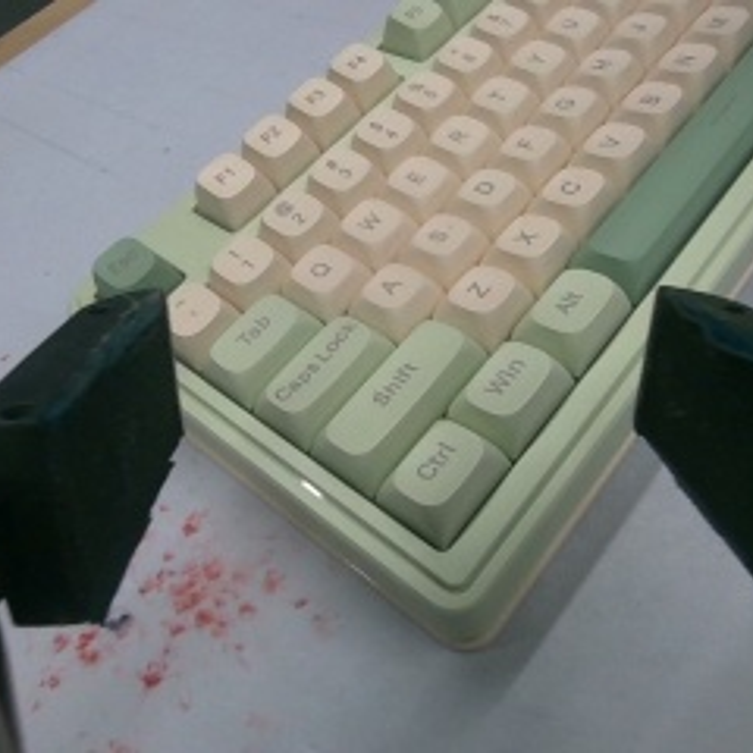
Find the true width of the Ctrl key located at (440, 484). Roughly is fine.
16mm

Give the 3D distance separating the Ctrl key located at (440, 484) and the keyboard located at (541, 155). Roughly is fine.
94mm

Of the Ctrl key located at (440, 484) and the keyboard located at (541, 155), which is a longer way from the camera?
the keyboard

